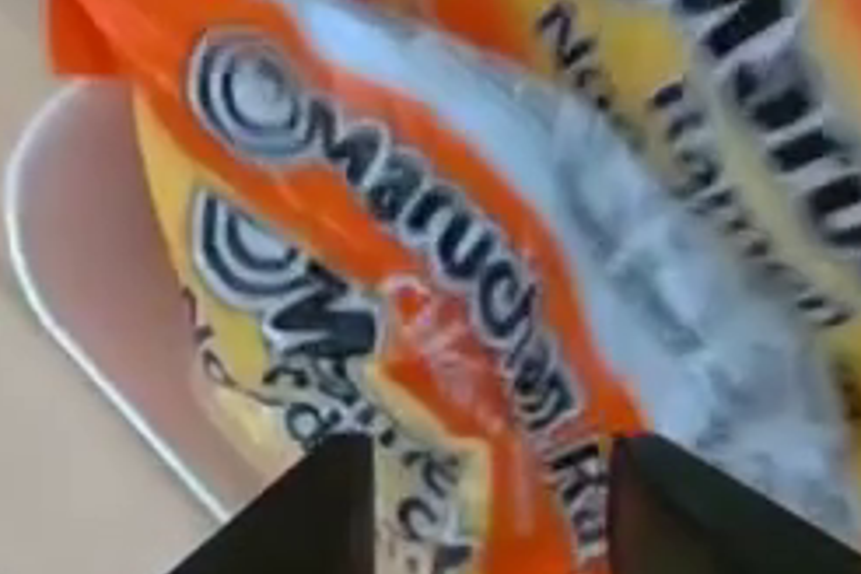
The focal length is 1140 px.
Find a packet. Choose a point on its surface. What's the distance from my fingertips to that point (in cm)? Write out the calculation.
Where the fingertips would meet: pixel (500, 483), depth ~ 10.9 cm
Packet: pixel (463, 299), depth ~ 12.4 cm
Ahead = object depth - fingertip depth = 12.4 - 10.9 = 1.5 cm
Right of the fingertips ~ -0.2 cm
Down from the fingertips ~ -1.8 cm
Distance = sqrt(ahead**2 + right**2 + down**2) = sqrt(1.5**2 + (-0.2)**2 + (-1.8)**2) = 2.4 cm
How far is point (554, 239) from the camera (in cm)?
12.5
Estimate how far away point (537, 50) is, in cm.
13.5
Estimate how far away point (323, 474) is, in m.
0.093
